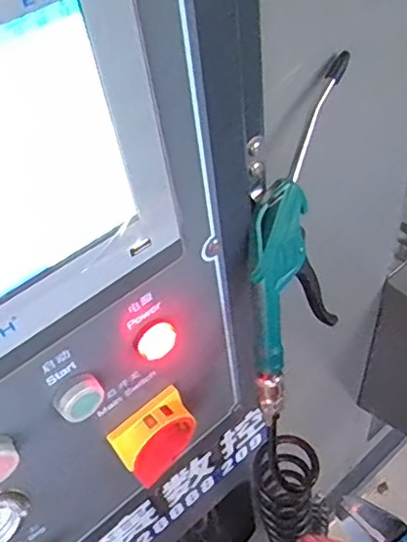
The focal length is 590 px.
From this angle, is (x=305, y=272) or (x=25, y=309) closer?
(x=25, y=309)

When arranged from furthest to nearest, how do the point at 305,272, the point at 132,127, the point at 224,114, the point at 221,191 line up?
the point at 305,272 > the point at 221,191 > the point at 224,114 > the point at 132,127

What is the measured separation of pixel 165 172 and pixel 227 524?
747 millimetres

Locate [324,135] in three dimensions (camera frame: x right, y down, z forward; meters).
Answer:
(0.144, -0.160, 0.691)

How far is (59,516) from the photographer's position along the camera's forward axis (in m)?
0.582

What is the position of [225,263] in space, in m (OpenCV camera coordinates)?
(0.017, -0.005, 0.429)

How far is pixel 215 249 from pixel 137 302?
65 millimetres

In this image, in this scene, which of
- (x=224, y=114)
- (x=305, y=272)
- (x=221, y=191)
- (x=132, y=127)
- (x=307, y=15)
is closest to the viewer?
(x=132, y=127)

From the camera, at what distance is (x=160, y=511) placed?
64.6 cm

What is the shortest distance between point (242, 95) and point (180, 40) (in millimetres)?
71

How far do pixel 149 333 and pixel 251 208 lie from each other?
0.115 m

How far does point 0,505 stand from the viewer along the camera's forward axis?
0.420m

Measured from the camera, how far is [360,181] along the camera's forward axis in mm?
713

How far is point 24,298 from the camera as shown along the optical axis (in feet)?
1.035

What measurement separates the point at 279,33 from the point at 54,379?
451 millimetres

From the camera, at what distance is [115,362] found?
1.373ft

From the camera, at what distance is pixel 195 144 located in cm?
34.0

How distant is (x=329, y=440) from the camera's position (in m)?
1.384

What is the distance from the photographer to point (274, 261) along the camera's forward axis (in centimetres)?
43.4

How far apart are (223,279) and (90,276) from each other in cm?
13.0

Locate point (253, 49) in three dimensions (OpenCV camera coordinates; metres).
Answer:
(0.029, -0.129, 0.345)

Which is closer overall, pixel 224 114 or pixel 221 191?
pixel 224 114

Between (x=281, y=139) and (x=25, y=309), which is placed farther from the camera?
(x=281, y=139)
